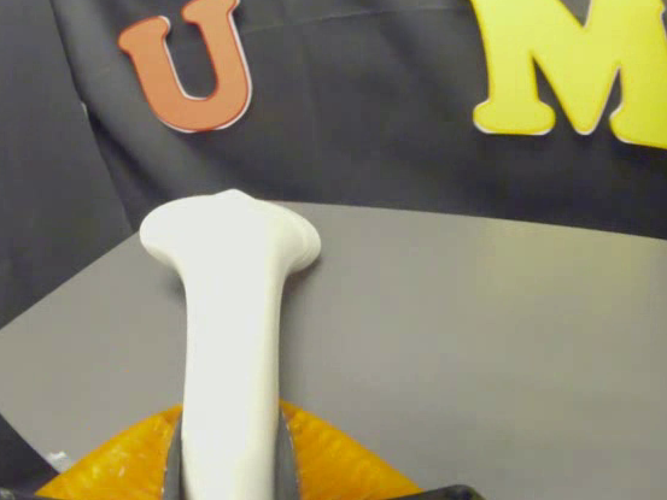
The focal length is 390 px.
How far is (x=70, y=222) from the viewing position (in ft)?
2.317

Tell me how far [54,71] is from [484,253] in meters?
0.894

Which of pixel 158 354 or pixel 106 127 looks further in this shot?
pixel 106 127

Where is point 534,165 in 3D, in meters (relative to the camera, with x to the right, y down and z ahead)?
(0.310, -0.139, 0.510)

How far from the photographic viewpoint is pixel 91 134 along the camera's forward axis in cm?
70.7

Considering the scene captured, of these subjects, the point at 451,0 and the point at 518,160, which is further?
the point at 518,160

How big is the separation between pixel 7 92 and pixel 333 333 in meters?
0.842

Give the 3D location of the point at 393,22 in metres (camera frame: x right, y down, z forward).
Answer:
(0.108, -0.356, 0.446)

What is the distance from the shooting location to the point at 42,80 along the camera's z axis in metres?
0.582

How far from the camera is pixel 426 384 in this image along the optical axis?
0.177m

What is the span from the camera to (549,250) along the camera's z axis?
0.263m

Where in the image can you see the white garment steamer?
(232,342)

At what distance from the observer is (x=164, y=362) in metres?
0.194

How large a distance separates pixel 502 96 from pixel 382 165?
9.13 inches

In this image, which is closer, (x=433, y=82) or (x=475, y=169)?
(x=433, y=82)

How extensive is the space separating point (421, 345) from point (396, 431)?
0.061m

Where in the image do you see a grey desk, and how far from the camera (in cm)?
[478,342], 19.8 cm

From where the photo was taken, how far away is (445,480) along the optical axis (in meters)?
0.128

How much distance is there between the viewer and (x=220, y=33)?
1.703 ft

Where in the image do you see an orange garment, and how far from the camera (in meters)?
(345, 465), 0.096 meters
